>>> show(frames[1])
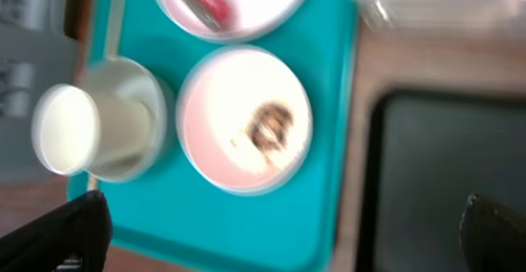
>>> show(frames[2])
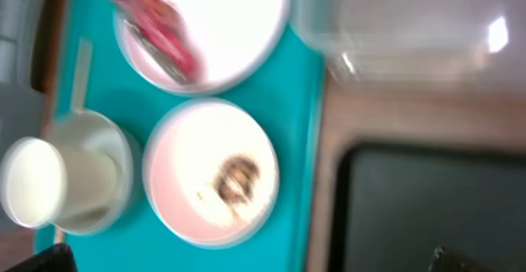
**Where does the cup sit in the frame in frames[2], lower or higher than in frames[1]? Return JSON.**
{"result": "lower"}

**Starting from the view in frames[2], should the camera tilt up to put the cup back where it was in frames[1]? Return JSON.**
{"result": "no"}

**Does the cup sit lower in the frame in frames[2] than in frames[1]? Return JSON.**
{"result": "yes"}

